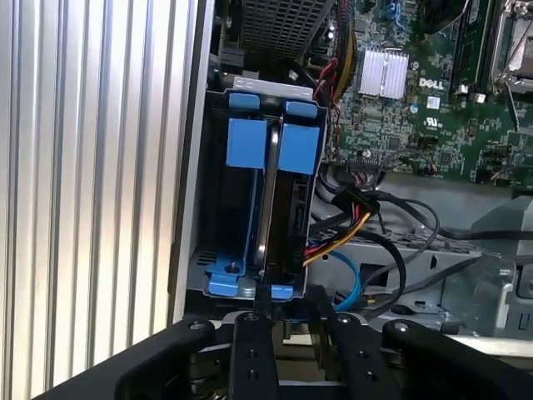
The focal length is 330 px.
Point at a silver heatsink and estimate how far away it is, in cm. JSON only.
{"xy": [384, 75], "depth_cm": 31.8}
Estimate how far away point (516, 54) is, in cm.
33.3
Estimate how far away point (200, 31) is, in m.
0.162
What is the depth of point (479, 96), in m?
0.318
